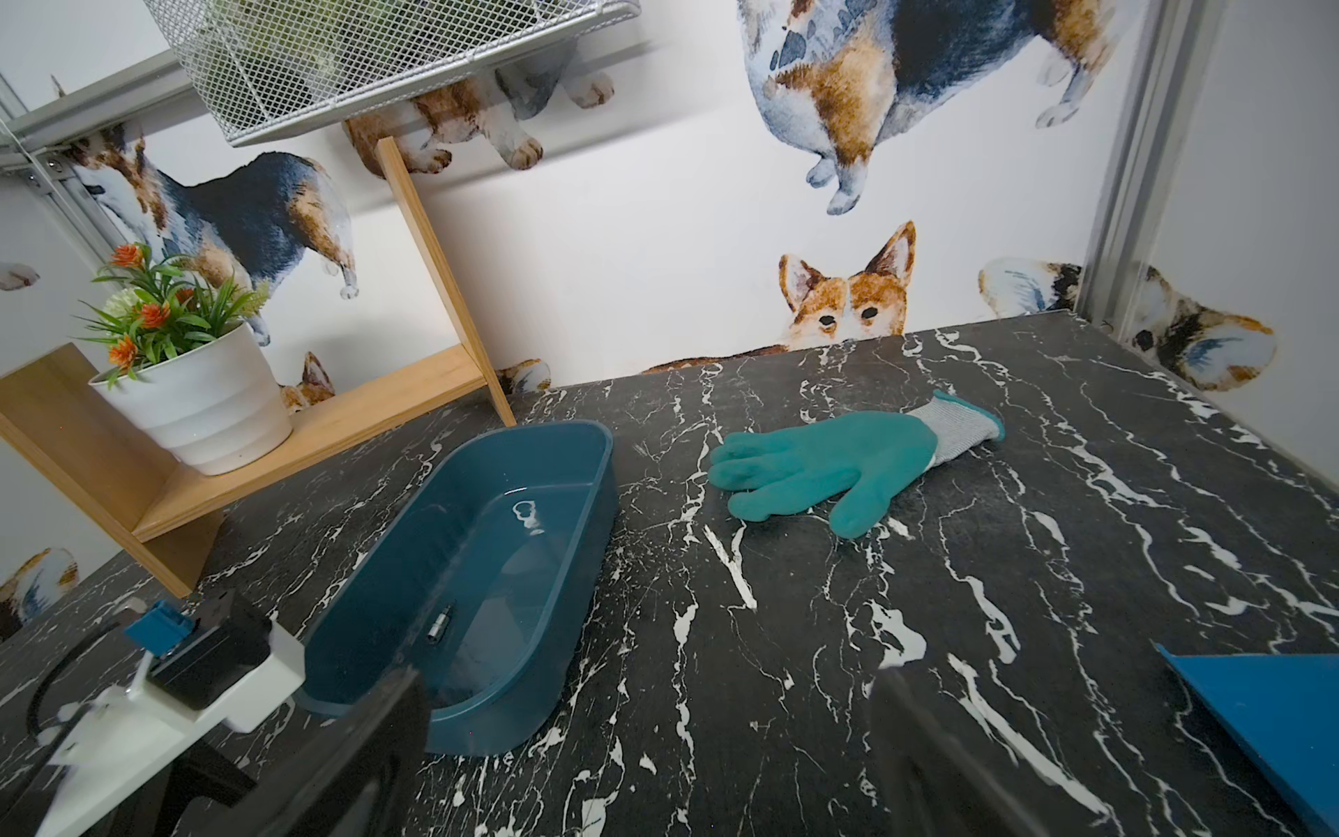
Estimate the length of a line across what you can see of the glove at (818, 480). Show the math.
Actual span ≈ 18.9 cm
Edges: (729, 499), (968, 449)
Span in pixels = √((968 - 729)² + (499 - 449)²) = 244 px
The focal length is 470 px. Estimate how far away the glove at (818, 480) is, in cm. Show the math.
Depth = focal length × actual span / span in pixels = 470 × 18.9 / 244 = 36.4 cm
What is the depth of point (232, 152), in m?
0.59
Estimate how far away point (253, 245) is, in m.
0.66
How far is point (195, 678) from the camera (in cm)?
20.4
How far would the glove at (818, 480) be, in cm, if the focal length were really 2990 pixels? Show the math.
Depth = focal length × actual span / span in pixels = 2990 × 18.9 / 244 = 231.6 cm
